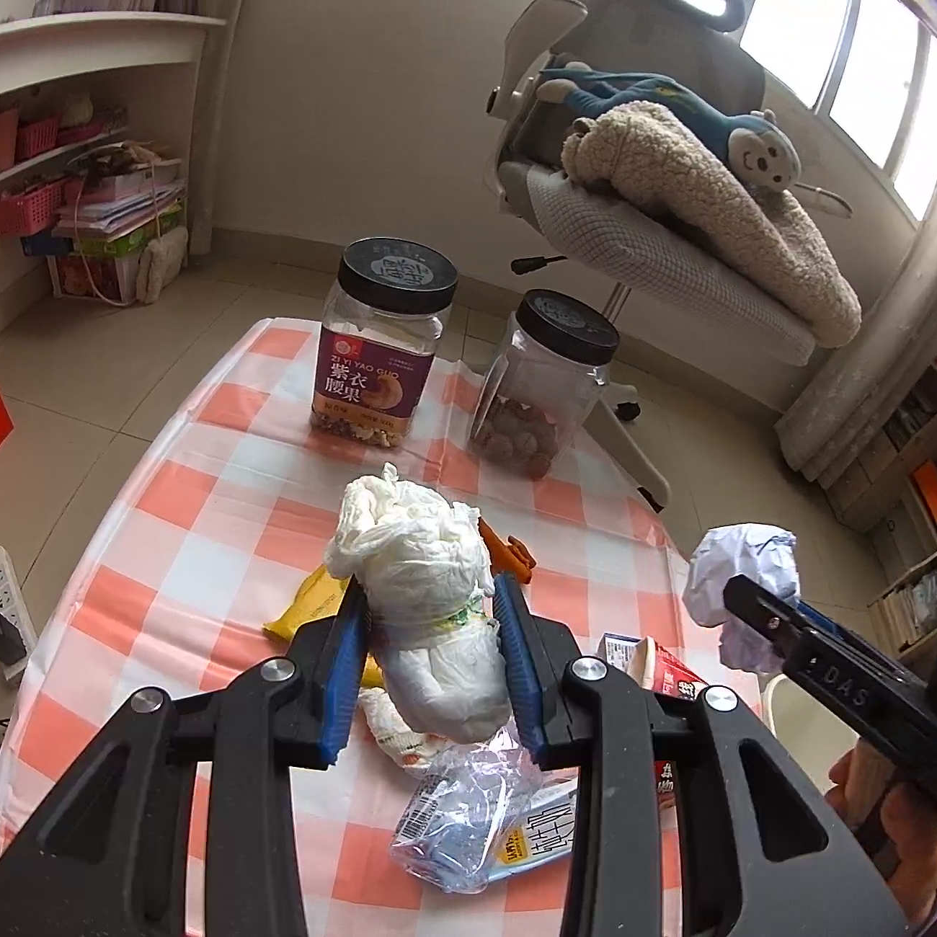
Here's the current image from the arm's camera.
Say the depth of the white wad. Answer: Depth: 9.8 cm.
Give me the width of the labelled jar, please. Answer: About 9.2 cm, judging by the image.
Give me the depth of the labelled jar. Answer: Depth: 32.5 cm.
